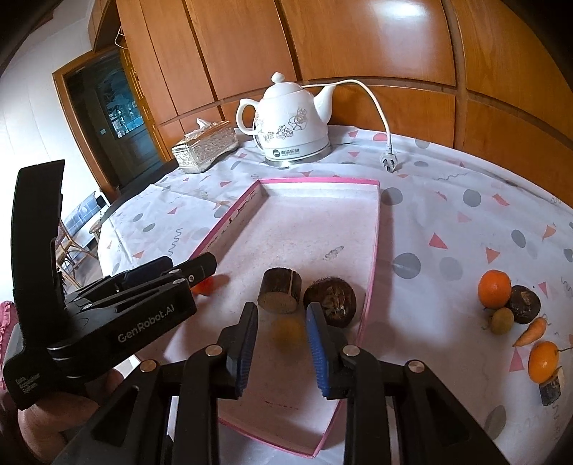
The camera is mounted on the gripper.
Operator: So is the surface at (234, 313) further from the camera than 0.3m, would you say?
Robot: no
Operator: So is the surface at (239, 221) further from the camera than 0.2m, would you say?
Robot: yes
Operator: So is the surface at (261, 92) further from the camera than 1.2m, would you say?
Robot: no
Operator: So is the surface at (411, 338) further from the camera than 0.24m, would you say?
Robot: no
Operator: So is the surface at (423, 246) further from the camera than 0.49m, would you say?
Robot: no
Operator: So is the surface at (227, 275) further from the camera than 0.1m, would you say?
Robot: yes
